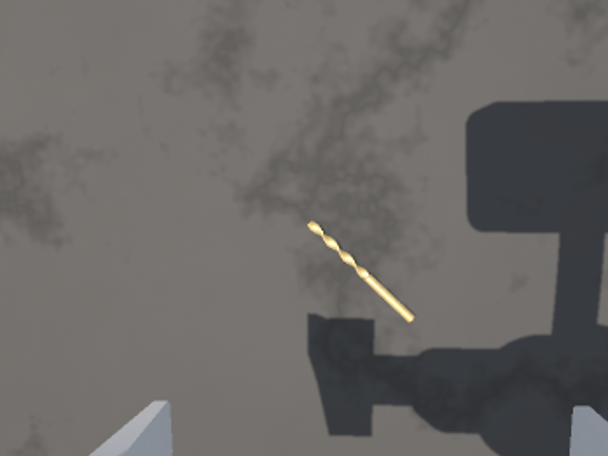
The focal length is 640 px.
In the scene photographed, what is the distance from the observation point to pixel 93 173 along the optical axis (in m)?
0.290

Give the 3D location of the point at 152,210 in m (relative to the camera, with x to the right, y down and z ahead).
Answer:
(-0.065, -0.008, 0.287)

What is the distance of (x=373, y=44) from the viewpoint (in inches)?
10.31

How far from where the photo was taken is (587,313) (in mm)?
262

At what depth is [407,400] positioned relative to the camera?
280 mm

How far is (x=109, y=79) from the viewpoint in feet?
0.927

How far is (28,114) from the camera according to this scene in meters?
0.291

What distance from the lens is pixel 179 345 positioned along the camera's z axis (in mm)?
294

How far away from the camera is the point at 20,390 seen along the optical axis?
1.017ft

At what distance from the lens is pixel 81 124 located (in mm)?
287
